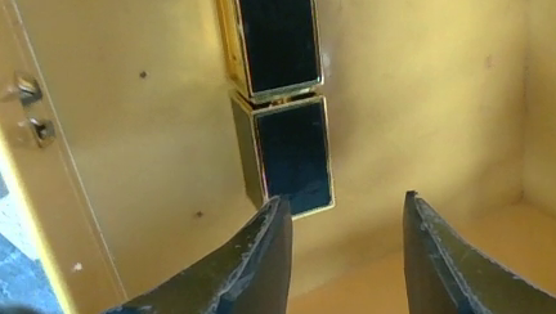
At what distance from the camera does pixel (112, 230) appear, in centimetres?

17.5 cm.

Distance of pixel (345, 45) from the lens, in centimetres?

17.8 cm.

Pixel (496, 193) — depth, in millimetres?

226 mm.

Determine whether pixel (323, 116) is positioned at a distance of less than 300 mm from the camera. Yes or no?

Yes.

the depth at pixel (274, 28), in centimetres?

14.6 cm.

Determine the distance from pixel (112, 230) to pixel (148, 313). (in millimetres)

105 mm.

